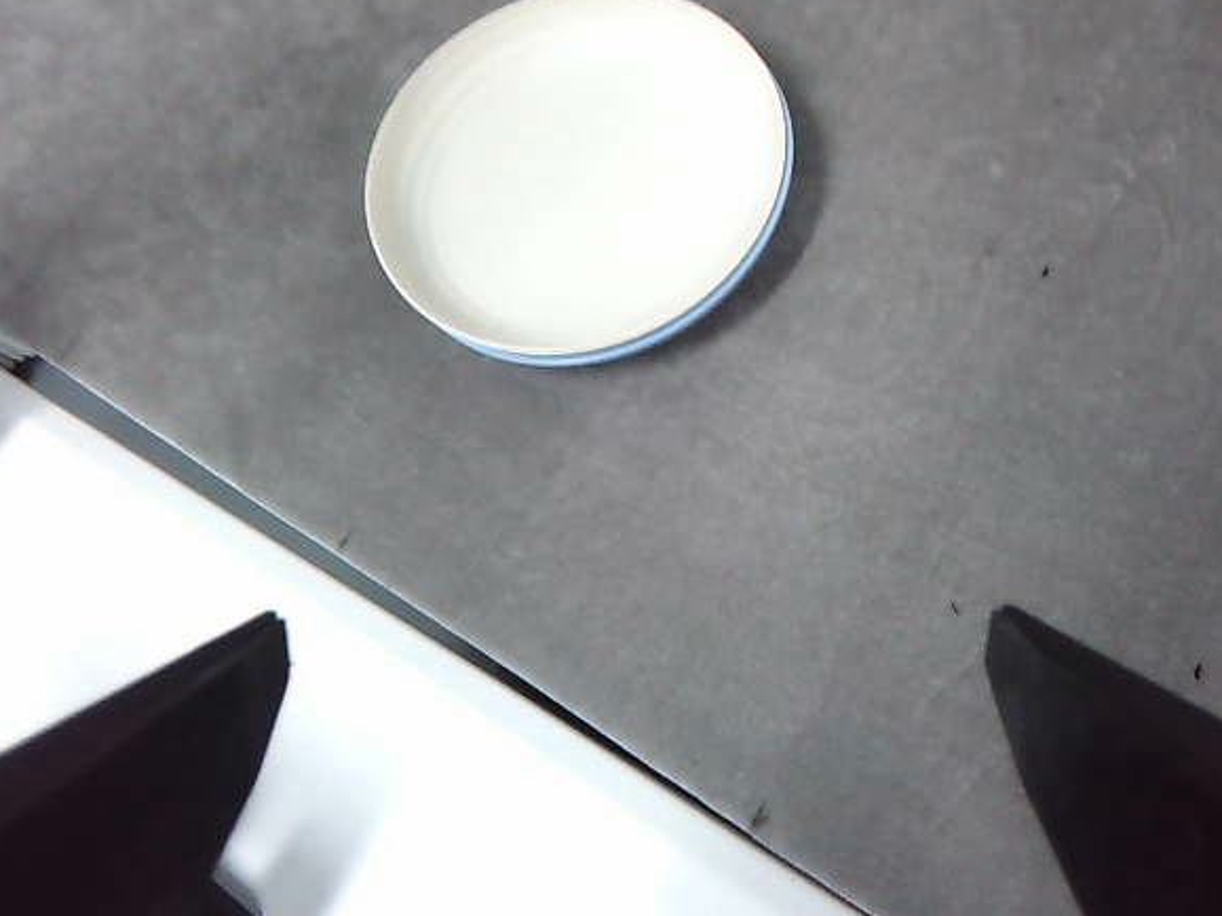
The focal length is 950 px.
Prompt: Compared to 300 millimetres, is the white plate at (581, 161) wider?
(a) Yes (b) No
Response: (b) No

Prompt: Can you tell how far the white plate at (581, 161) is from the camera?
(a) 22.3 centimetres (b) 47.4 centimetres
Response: (b) 47.4 centimetres

